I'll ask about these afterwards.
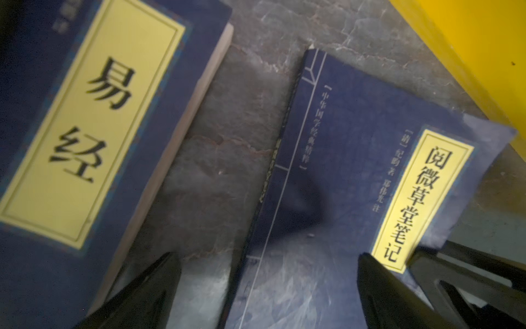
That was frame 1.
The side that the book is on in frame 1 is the left.
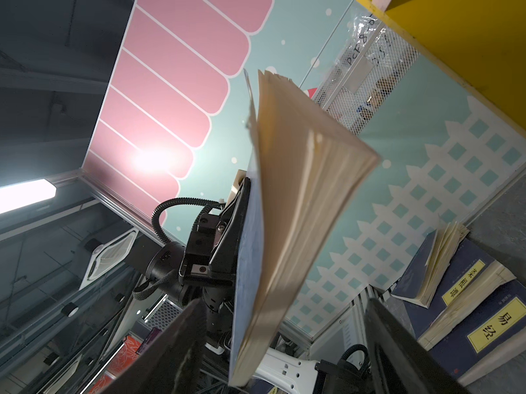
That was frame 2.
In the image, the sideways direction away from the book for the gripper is left.
